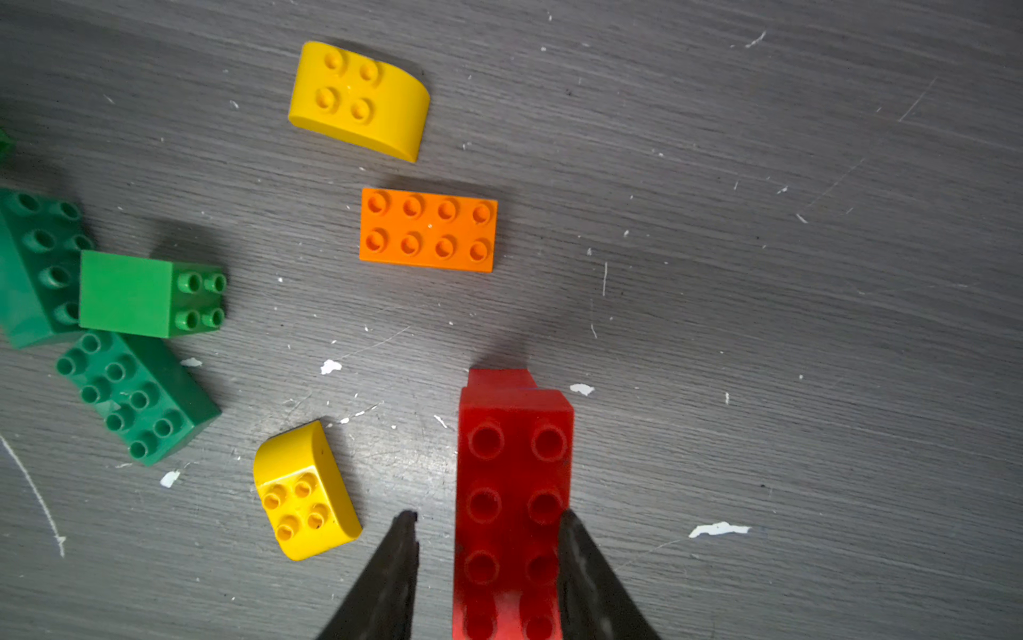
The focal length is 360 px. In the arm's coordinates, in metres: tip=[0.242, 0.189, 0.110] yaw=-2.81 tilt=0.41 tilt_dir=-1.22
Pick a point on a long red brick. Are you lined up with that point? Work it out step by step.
Long red brick: at (514, 470)
Going straight down, the gripper lands at: (495, 527)
Offset right in the picture ~ 0.006 m
Offset up in the picture ~ 0.016 m
Picture right, in the arm's axes = (cos(yaw), sin(yaw)) = (cos(-2.81), sin(-2.81)) = (-0.946, -0.326)
Picture up, in the arm's axes = (-sin(yaw), cos(yaw)) = (0.326, -0.946)
Move = offset right * picture right + offset up * picture up = 0.006 * (-0.946, -0.326) + 0.016 * (0.326, -0.946) = (0.000, -0.017) m
Target = tip + move = (0.242, 0.189) + (0.000, -0.017) = (0.242, 0.172) m
Distance to move = sqrt(0.000**2 + (-0.017)**2) = 0.017 m
Lined up (within 0.02 m)? 0.017 < 0.02, so yes
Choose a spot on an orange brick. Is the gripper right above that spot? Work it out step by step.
Orange brick: at (429, 230)
Going straight down, the gripper lands at: (495, 527)
Offset right in the picture ~ -0.032 m
Offset up in the picture ~ 0.086 m
Picture right, in the arm's axes = (cos(yaw), sin(yaw)) = (cos(-2.81), sin(-2.81)) = (-0.946, -0.326)
Picture up, in the arm's axes = (-sin(yaw), cos(yaw)) = (0.326, -0.946)
Move = offset right * picture right + offset up * picture up = -0.032 * (-0.946, -0.326) + 0.086 * (0.326, -0.946) = (0.058, -0.071) m
Target = tip + move = (0.242, 0.189) + (0.058, -0.071) = (0.300, 0.118) m
Distance to move = sqrt(0.058**2 + (-0.071)**2) = 0.092 m
Lined up (within 0.02 m)? 0.092 >= 0.02, so no
